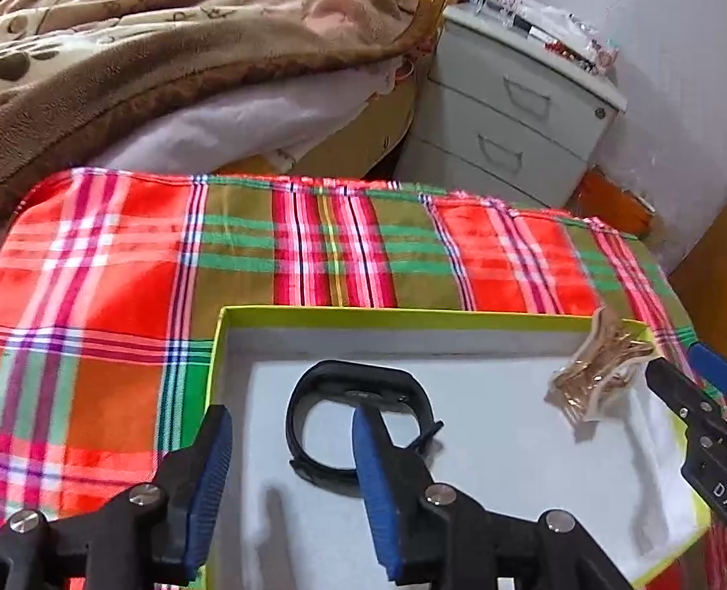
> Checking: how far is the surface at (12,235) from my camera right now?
From the lens, the surface at (12,235) is about 18.3 cm away.
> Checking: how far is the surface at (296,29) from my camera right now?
From the lens, the surface at (296,29) is about 47.4 cm away.
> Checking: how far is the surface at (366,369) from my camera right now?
From the lens, the surface at (366,369) is about 17.4 cm away.
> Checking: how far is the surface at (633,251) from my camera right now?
From the lens, the surface at (633,251) is about 36.3 cm away.
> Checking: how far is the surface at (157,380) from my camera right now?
From the lens, the surface at (157,380) is about 16.0 cm away.
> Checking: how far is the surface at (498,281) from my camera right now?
From the lens, the surface at (498,281) is about 25.7 cm away.
